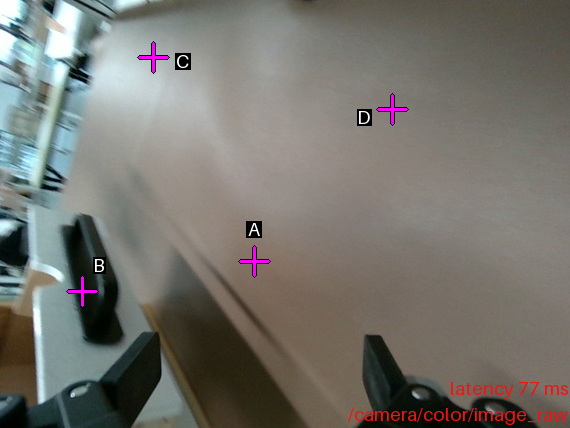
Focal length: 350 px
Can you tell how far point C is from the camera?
Approximately 75.0 cm.

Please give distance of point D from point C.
Straight line: 66.4 cm.

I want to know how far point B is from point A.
roughly 16.6 cm

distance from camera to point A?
I'd estimate 36.8 cm.

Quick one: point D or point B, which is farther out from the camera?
Point B is more distant.

